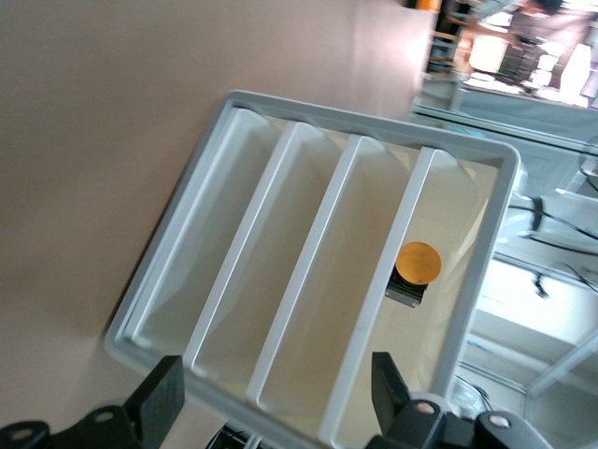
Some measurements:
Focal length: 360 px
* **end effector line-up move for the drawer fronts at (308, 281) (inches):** 0.6 right / 0.1 up
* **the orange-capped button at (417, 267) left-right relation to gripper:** right
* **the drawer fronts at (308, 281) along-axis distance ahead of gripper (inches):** 6.1
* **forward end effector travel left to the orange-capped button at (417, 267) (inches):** 5.7
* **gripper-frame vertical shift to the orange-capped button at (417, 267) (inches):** 0.7 up
